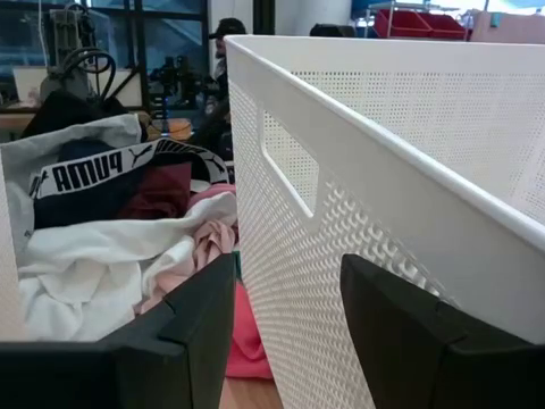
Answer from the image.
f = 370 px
For someone standing in front of the camera and facing it, is the white-grey garment @ [31, 152] to their right or left?
(a) left
(b) right
(b)
Suppose the right side of the image were blacked out. Would the part of the white-grey garment @ [31, 152] be hidden?
(a) no
(b) yes
(a)
